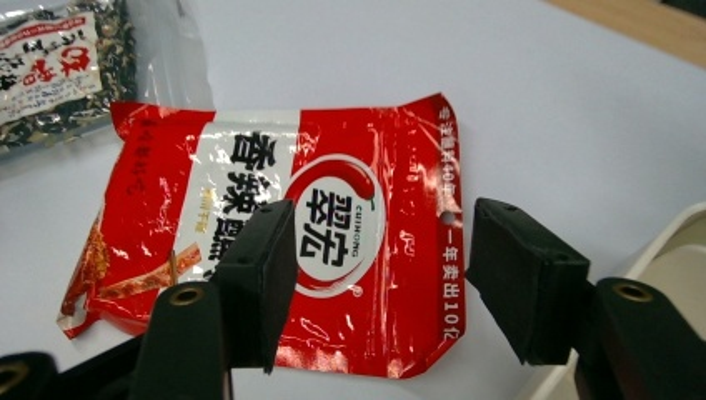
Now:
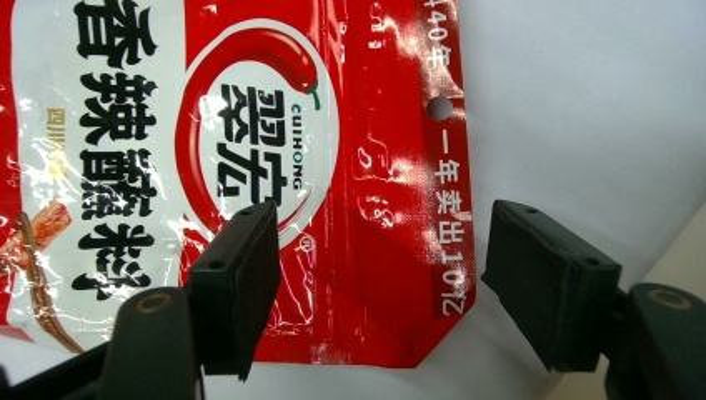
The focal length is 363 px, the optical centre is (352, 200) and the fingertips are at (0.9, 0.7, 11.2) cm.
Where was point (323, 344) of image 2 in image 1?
[358, 358]
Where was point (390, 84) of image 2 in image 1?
[419, 201]
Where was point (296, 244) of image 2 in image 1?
[350, 292]
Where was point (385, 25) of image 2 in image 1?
[418, 169]
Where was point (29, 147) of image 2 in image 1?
[187, 211]
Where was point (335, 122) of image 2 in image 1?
[383, 219]
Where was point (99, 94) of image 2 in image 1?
[235, 184]
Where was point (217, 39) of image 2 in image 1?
[313, 162]
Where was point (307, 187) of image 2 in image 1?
[361, 256]
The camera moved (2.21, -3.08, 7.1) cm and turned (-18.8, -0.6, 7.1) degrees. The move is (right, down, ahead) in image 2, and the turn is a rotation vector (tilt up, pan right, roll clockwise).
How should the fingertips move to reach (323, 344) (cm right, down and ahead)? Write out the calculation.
Match in image 1: (358, 358)
Lens distortion: small
With the camera's turn undone = (358, 358) rotated by (18.8, 0.6, -7.1) degrees = (372, 228)
Disparity in y = 228 - 344 = -116 px
Pixels from centre = 228 - 200 = 28 px
Depth = (focal length * move down - pixels from centre * move ahead) / disparity = (363 * (-3.08) - 28 * 7.1) / (-116) = (-1118.04 - 198.8) / (-116) = -1316.84 / (-116) = 11.4 cm
Right of the camera = (x - centre x) * depth / focal length = (323 - 352) * 11.4 / 363 = -0.9 cm
Down from the camera = (y - centre y) * depth / focal length = (344 - 200) * 11.4 / 363 = 4.5 cm
Offset = (right, down, depth) - fingertips = (-0.9, 4.5, 11.4) - (0.9, 0.7, 11.2) = (-1.8, 3.8, 0.2) cm
Is that point where the fingertips would close? no
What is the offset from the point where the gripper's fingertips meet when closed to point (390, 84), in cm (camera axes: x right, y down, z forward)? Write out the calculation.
Match in image 1: (419, 201)
Lens distortion: small
With the camera's turn undone = (419, 201) rotated by (18.8, 0.6, -7.1) degrees = (419, 68)
Disparity in x = 419 - 390 = 29 px
Pixels from centre = 419 - 352 = 67 px
Depth = (focal length * move right - pixels from centre * move ahead) / disparity = (363 * 2.21 - 67 * 7.1) / 29 = (802.23 - 475.7) / 29 = 326.53 / 29 = 11.3 cm
Right of the camera = (x - centre x) * depth / focal length = (390 - 352) * 11.3 / 363 = 1.2 cm
Down from the camera = (y - centre y) * depth / focal length = (84 - 200) * 11.3 / 363 = -3.6 cm
Offset = (right, down, depth) - fingertips = (1.2, -3.6, 11.3) - (0.9, 0.7, 11.2) = (0.3, -4.3, 0.1) cm
Is that point where the fingertips would close? no
